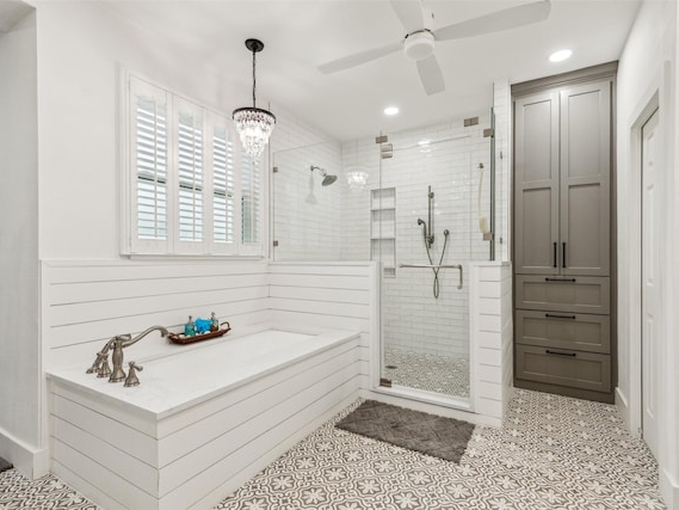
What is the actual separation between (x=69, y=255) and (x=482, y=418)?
2825 millimetres

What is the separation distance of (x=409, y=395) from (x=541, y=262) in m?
1.62

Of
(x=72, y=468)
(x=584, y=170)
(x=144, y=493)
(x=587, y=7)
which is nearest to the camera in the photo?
(x=144, y=493)

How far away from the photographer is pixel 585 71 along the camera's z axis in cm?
295

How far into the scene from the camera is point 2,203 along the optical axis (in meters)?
2.16

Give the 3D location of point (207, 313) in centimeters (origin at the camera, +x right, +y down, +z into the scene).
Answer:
(-105, 47, 288)

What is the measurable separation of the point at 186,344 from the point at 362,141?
2202mm

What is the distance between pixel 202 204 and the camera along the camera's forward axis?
2842 millimetres

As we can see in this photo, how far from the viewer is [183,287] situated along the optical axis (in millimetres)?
2690

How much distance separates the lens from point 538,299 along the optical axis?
3.14 m

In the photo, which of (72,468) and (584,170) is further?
(584,170)

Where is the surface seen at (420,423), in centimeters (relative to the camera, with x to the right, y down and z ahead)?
(56, 117, 250)

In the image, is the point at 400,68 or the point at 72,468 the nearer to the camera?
the point at 72,468

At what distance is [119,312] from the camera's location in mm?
2286

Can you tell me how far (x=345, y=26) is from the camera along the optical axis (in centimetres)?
244

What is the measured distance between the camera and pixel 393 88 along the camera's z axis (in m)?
3.34

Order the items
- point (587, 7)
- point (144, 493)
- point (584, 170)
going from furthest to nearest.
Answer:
point (584, 170), point (587, 7), point (144, 493)

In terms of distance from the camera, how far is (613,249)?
286 centimetres

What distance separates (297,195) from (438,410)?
2.23m

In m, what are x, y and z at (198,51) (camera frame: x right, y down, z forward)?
(-1.07, -1.54, 2.74)

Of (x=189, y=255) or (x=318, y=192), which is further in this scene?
(x=318, y=192)

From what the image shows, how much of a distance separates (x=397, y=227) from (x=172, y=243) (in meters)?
1.74

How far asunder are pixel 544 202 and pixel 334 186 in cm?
183
